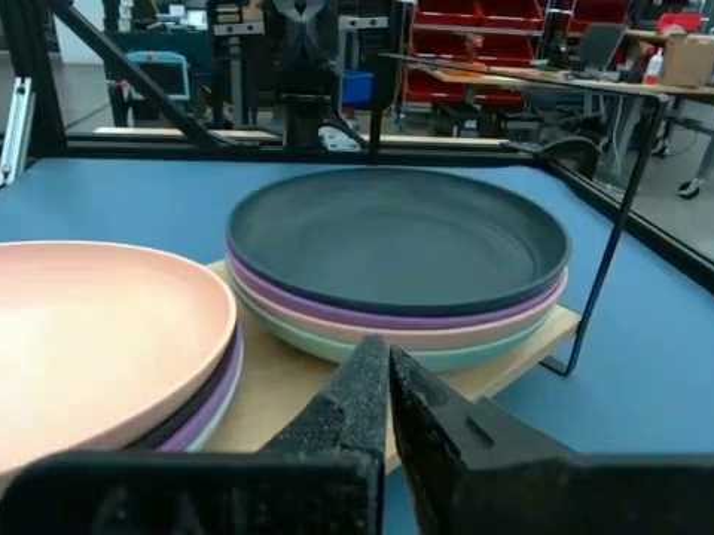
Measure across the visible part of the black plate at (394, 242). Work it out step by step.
Actual span ≈ 18.5 cm
Edges: (229, 242), (568, 242)
Span in pixels = 568 − 229 = 339 px
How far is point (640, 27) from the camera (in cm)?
353.9
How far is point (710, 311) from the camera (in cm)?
39.9
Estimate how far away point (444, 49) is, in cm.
412.9
